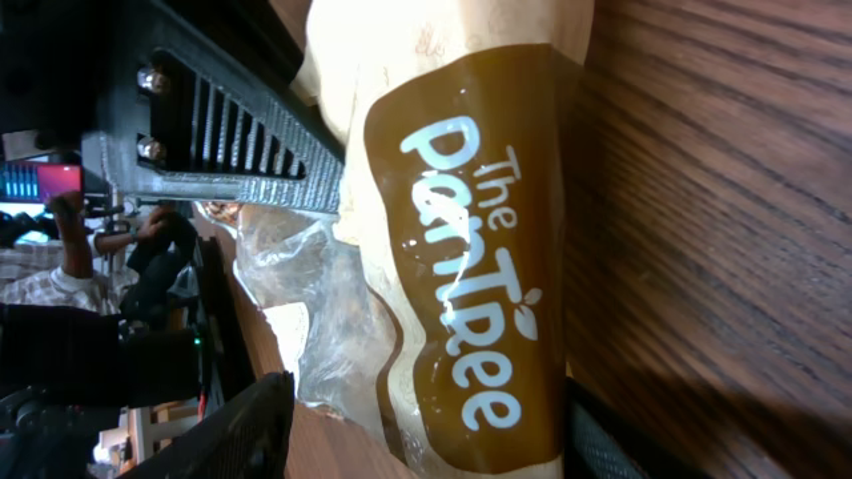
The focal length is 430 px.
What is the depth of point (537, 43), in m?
0.073
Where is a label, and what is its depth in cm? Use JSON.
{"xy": [459, 131], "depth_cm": 7.3}
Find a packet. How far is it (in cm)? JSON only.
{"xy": [427, 75], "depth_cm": 7.5}
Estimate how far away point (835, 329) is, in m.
0.080
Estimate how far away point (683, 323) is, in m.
0.100
